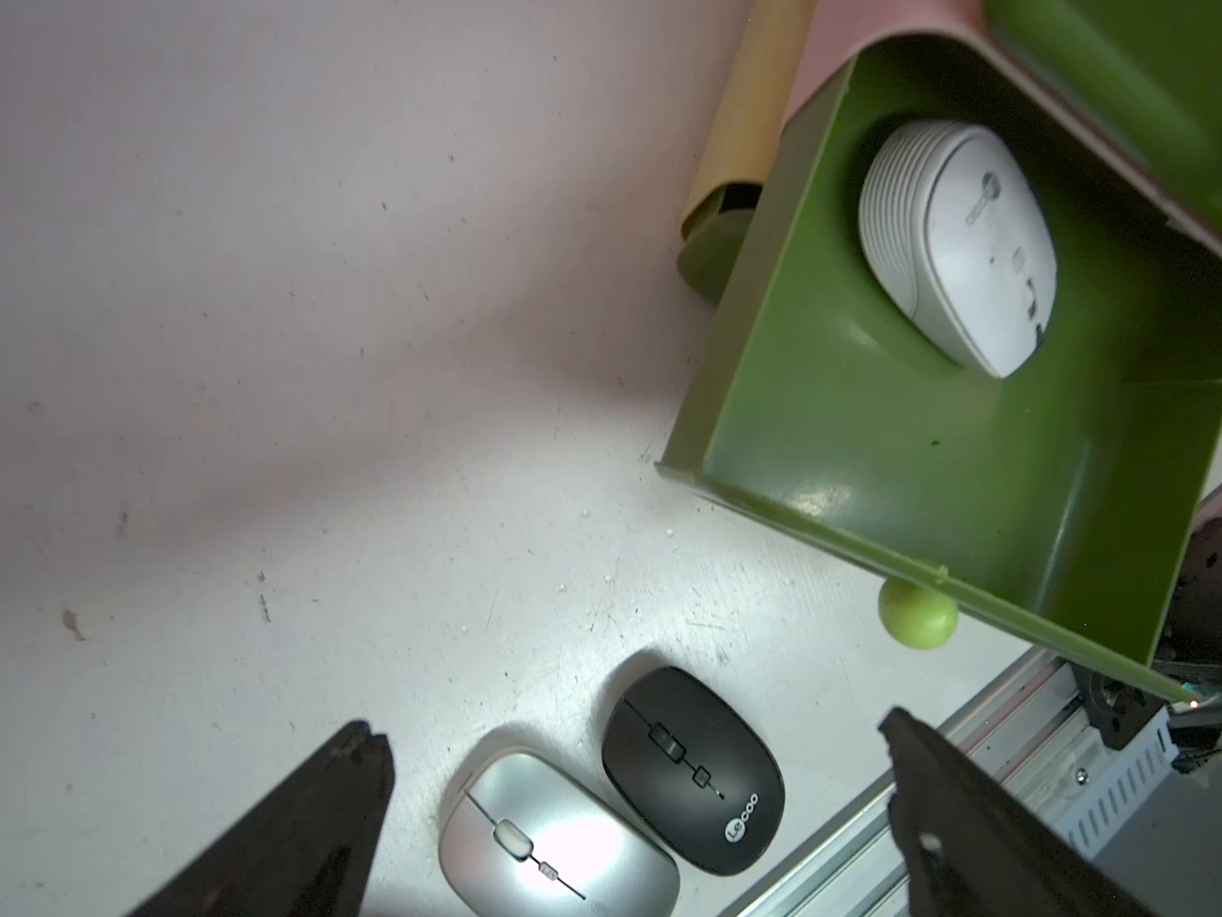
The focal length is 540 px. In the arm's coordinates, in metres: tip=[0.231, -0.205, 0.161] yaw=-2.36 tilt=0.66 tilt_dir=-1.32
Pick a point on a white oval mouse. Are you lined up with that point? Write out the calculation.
White oval mouse: at (550, 866)
Spot straight below the gripper: (504, 604)
Error right in the image ≈ 0.017 m
Error up in the image ≈ -0.095 m
Image right, in the arm's axes = (cos(yaw), sin(yaw)) = (cos(-2.36), sin(-2.36)) = (-0.710, -0.704)
Image up, in the arm's axes = (-sin(yaw), cos(yaw)) = (0.704, -0.710)
Move = error right · image right + error up · image up = 0.017 · (-0.710, -0.704) + (-0.095) · (0.704, -0.710) = (-0.079, 0.055) m
Goal = tip + move = (0.231, -0.205) + (-0.079, 0.055) = (0.152, -0.150) m
Length of the move = √((-0.079)² + 0.055²) = 0.096 m
Lined up (within 0.02 m)? 0.096 ≥ 0.02, so no
